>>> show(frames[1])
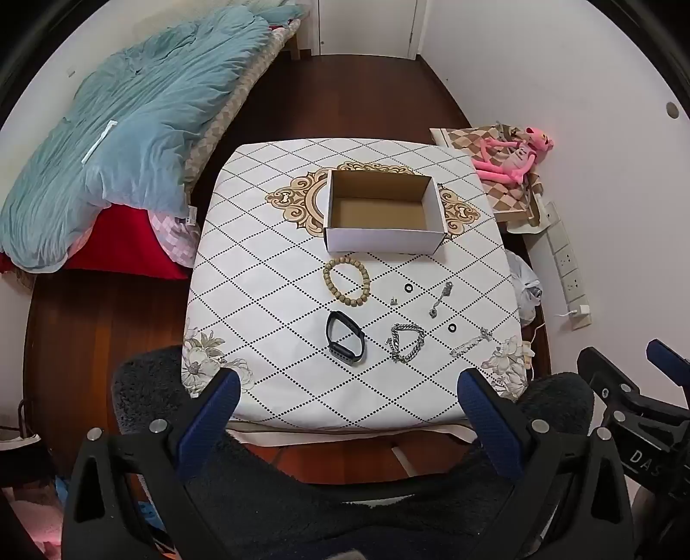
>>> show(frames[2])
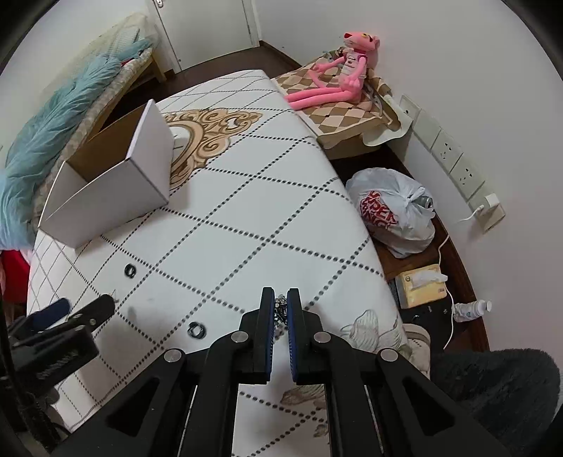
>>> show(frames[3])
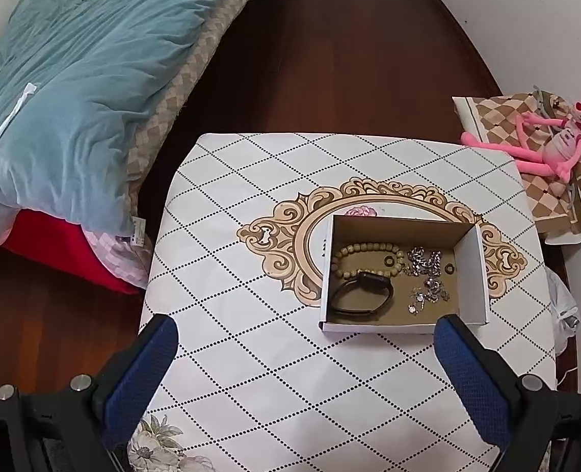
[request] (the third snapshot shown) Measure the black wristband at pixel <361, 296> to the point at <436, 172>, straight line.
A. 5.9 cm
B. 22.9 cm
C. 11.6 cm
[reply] B. 22.9 cm
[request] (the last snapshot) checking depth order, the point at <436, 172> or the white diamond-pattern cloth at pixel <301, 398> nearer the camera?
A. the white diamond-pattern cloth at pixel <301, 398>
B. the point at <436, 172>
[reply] A. the white diamond-pattern cloth at pixel <301, 398>
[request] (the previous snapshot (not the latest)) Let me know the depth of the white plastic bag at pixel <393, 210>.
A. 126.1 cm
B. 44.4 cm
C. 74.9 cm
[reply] B. 44.4 cm
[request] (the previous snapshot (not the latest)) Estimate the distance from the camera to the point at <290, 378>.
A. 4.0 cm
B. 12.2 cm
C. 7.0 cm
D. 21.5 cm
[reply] B. 12.2 cm
